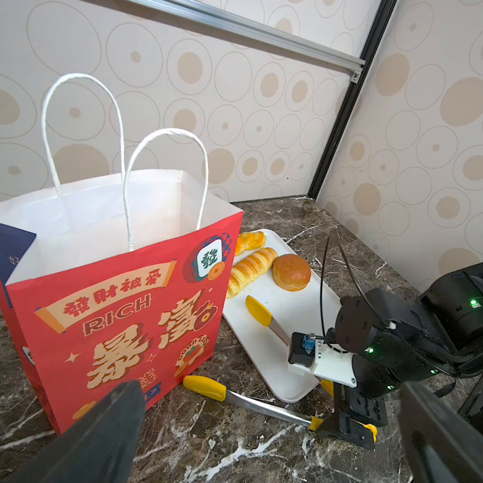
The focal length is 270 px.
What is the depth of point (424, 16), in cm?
71.5
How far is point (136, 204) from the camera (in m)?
0.313
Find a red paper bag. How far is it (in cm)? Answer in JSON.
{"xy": [110, 307], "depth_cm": 23.3}
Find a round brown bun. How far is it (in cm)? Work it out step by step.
Position in the image: (290, 267)
Edge pixels: (272, 272), (311, 272)
Apparent size = 311 - 272 = 39 px
Actual size ~ 9.1 cm
Distance from the camera = focal length * actual size / apparent size = 270 * 9.1 / 39 = 63.0 cm
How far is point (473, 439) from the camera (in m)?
0.066
